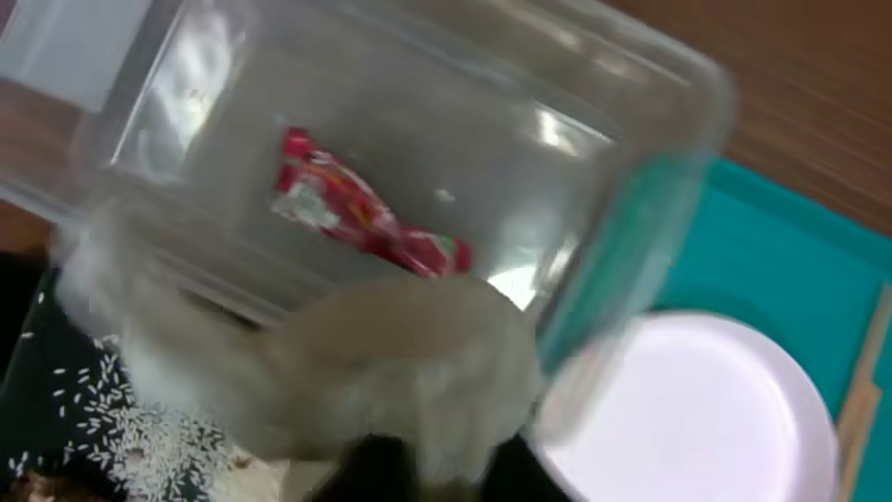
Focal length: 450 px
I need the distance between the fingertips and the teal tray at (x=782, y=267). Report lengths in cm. 30.6 cm
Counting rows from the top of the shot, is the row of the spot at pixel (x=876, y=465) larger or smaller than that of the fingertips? larger
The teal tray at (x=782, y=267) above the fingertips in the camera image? yes
